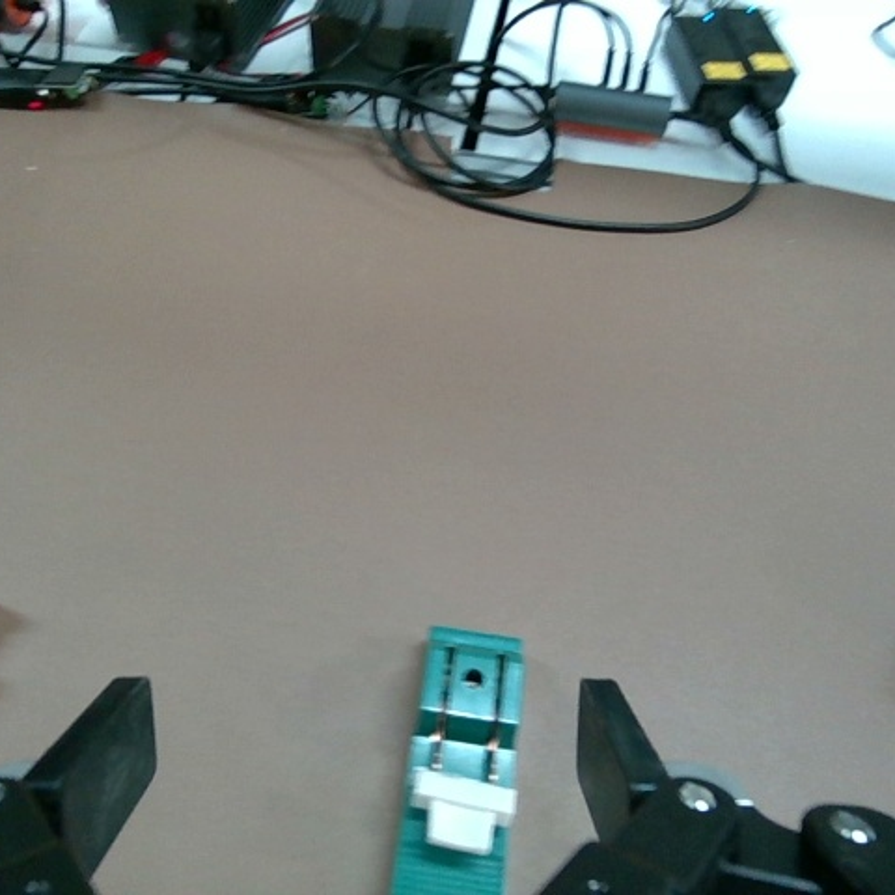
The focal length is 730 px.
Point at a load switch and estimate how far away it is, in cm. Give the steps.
Location: (463, 769)
Edge pixels: (409, 759), (516, 775)
Span in pixels = √((516 - 409)² + (775 - 759)²) = 108 px
Actual span ≈ 4.4 cm
Distance = focal length × actual span / span in pixels = 730 × 4.4 / 108 = 29.7 cm
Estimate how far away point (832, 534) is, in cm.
39.1
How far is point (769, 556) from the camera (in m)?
0.383
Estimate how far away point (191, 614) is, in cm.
35.3
